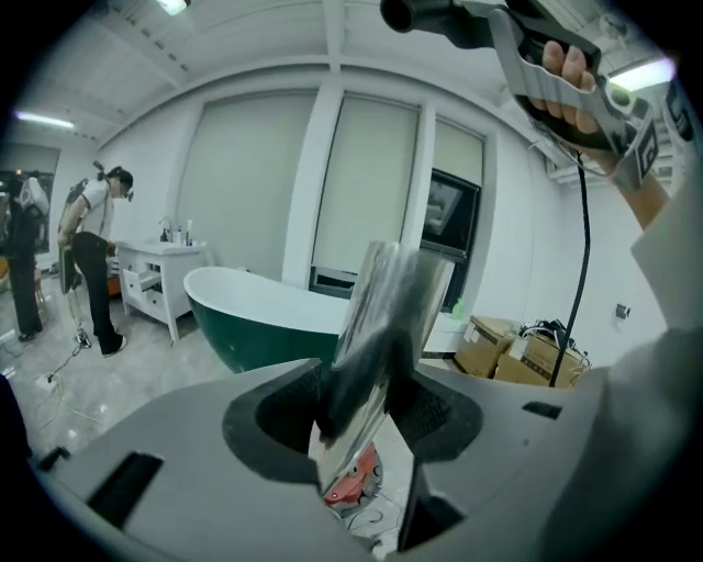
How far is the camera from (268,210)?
4.526ft

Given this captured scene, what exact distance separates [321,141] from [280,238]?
93.7cm

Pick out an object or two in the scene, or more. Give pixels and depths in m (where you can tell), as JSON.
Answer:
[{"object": "green bathtub", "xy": [258, 330], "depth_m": 0.700}, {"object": "white cabinet", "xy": [155, 280]}, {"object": "wand", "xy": [379, 319]}]

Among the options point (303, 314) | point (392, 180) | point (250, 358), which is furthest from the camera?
point (392, 180)

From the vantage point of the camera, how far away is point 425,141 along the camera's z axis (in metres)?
1.140

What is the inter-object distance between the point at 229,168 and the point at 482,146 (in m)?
2.789

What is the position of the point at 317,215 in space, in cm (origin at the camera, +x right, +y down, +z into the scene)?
(-32.5, -57.0, 142.6)

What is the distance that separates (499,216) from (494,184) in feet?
1.104

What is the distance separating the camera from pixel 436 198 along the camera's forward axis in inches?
58.46

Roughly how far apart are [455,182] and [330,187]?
50.96 inches

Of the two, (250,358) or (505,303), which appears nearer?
(250,358)

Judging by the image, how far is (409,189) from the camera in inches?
55.14

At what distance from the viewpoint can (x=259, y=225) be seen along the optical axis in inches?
55.15

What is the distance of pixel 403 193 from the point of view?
1.410 metres

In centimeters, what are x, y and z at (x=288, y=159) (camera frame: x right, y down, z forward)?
(-61.2, -111.2, 129.3)

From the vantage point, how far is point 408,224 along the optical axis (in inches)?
54.28

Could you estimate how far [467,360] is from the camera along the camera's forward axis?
4.218 ft

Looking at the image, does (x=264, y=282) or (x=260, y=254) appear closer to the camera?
(x=264, y=282)
